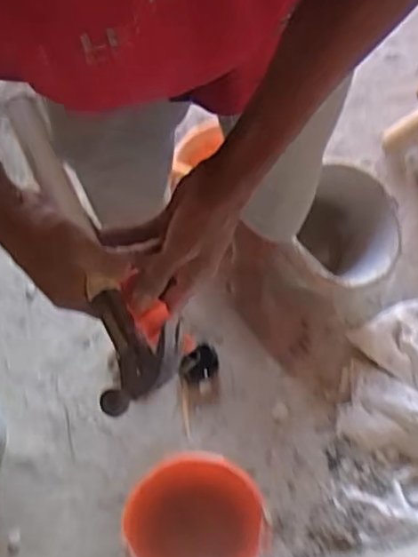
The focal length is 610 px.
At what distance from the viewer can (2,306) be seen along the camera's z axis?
4.378 feet

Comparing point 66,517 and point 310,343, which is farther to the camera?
point 310,343

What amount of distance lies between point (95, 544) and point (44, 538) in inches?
3.88

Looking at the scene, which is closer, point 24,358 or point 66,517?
point 66,517

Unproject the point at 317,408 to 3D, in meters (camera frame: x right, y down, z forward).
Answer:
(0.227, 0.274, 1.259)

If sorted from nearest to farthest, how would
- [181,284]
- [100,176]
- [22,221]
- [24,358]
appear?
[22,221]
[181,284]
[100,176]
[24,358]

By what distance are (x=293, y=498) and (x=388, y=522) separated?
0.19 meters

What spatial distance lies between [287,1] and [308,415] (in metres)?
1.03

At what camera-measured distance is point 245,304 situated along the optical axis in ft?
4.30

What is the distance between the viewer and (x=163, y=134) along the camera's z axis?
0.83 m

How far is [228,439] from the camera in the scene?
1.23m

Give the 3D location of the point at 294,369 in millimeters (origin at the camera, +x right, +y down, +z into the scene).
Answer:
(182, 194, 1281)

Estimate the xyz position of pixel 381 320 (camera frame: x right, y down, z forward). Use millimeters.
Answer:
(376, 93, 1326)

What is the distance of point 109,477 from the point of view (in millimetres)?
1199

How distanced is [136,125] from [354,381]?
0.72m

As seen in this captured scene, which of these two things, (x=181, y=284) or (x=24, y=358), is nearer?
(x=181, y=284)

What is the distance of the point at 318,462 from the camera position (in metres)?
1.21

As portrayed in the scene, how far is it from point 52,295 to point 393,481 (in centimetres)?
91.6

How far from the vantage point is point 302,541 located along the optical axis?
1147 millimetres

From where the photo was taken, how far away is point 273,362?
1284mm

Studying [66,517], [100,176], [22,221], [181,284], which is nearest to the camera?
[22,221]

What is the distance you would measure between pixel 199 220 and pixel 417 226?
3.375 feet

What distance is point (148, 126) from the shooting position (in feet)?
2.70
